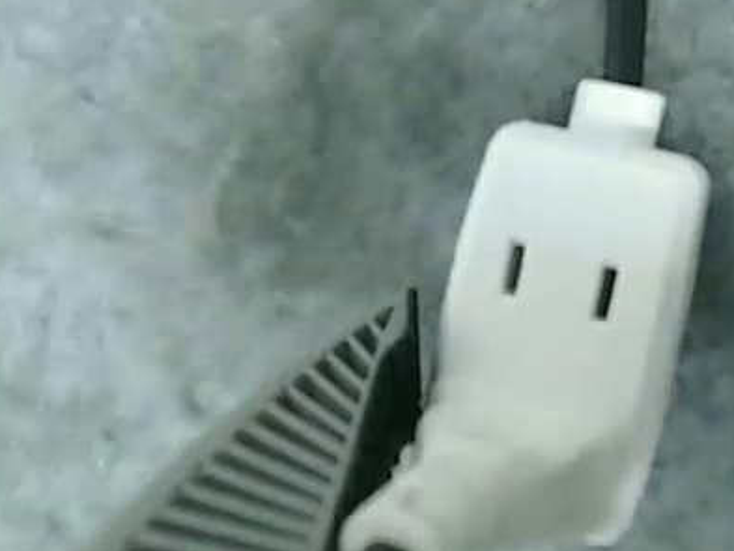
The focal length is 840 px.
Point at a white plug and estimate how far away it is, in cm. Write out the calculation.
Location: (574, 269)
Endpoints: (445, 303), (672, 389)
Apparent size = √((672 - 445)² + (389 - 303)²) = 243 px
Real size ≈ 3.3 cm
Distance = focal length × real size / apparent size = 840 × 3.3 / 243 = 11.4 cm
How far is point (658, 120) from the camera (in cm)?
11.5
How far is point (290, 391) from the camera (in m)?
0.10
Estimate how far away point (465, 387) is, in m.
0.11
